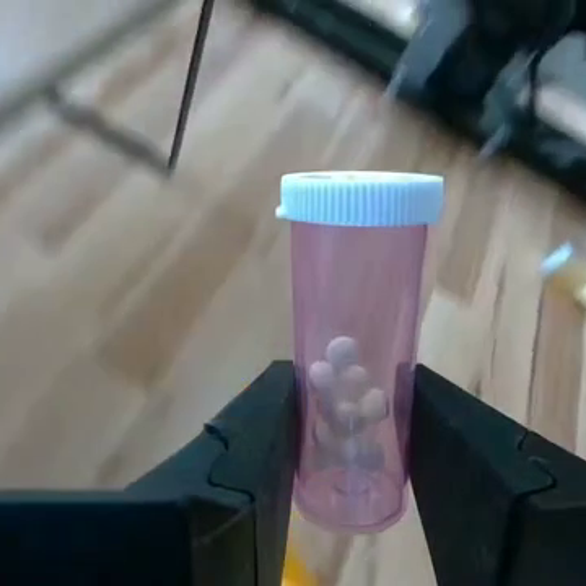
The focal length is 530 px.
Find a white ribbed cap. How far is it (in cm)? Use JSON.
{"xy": [336, 197], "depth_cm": 8.4}
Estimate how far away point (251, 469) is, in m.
0.06
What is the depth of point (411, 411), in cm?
9.4
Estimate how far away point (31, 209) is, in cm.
31.5
